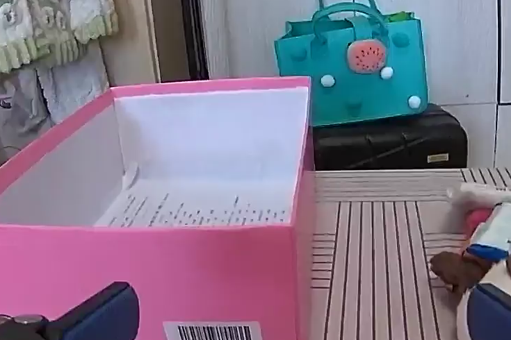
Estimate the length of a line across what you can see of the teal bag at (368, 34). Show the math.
True span ≈ 28.4 cm
Edges: (275, 47), (421, 27)
Span in the image = √((421 − 275)² + (47 − 27)²) = 147 px
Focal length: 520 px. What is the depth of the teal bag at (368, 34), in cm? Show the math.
Depth = focal length × true span ÷ span in the image = 520 × 28.4 ÷ 147 = 100.5 cm
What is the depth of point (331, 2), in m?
1.103
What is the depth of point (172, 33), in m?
1.329
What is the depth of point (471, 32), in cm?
112.1
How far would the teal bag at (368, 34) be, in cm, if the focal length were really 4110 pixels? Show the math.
Depth = focal length × true span ÷ span in the image = 4110 × 28.4 ÷ 147 = 794.0 cm
